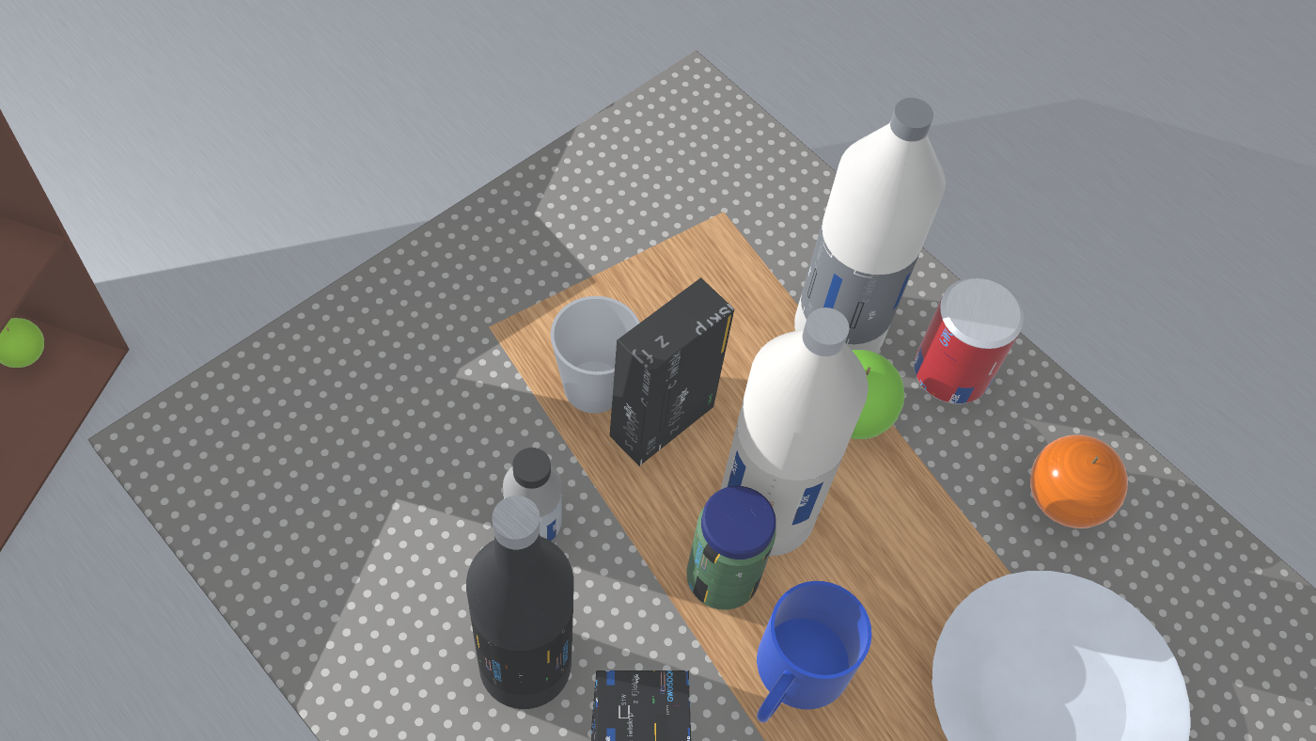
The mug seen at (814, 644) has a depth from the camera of 1.135 m.
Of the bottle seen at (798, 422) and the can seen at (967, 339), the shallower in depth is the bottle.
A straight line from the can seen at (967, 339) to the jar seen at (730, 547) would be 0.298 m long.
